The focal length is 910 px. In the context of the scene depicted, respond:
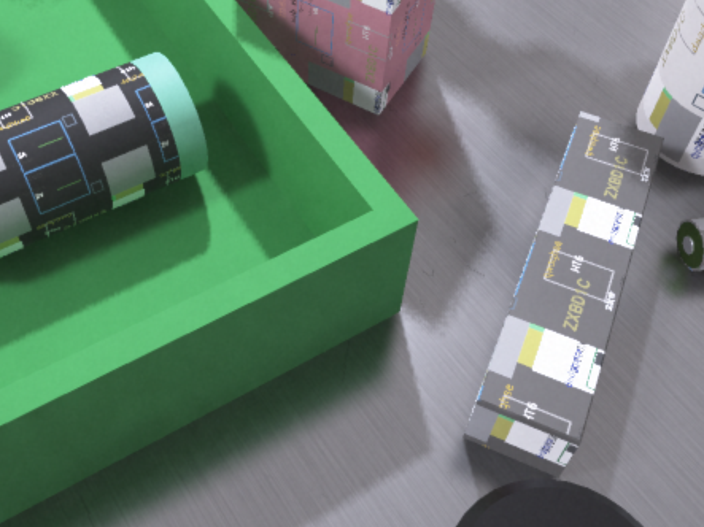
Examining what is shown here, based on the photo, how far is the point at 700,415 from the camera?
0.430 m

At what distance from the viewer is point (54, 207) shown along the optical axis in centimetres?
41.7

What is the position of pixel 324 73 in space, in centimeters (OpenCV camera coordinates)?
(-1.6, -10.8, 51.5)

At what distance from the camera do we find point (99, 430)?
36.8cm

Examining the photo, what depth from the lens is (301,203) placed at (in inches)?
18.22

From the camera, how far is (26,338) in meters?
0.423

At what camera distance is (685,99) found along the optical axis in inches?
18.56

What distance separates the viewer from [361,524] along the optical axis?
0.391 metres

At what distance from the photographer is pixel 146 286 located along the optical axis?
1.454ft

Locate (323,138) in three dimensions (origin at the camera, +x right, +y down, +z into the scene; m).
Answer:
(-0.013, -0.056, 0.408)

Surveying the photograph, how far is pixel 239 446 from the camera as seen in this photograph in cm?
40.5
